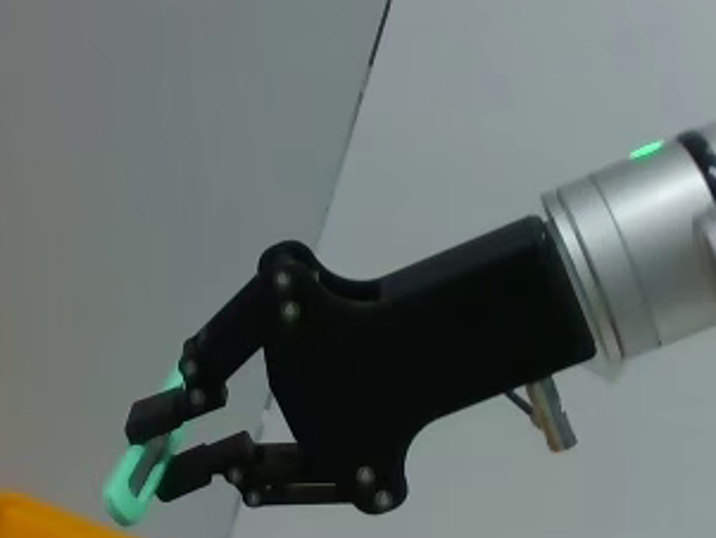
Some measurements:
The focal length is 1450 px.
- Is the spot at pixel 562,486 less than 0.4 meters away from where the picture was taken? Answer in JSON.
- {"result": false}
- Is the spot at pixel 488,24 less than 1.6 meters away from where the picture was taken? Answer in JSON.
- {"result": true}
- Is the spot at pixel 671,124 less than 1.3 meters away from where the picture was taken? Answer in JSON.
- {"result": true}
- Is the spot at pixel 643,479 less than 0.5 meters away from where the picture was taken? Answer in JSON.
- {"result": false}
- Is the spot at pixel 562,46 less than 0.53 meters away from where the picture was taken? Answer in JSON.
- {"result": false}
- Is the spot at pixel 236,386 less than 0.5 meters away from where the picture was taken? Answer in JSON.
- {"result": false}
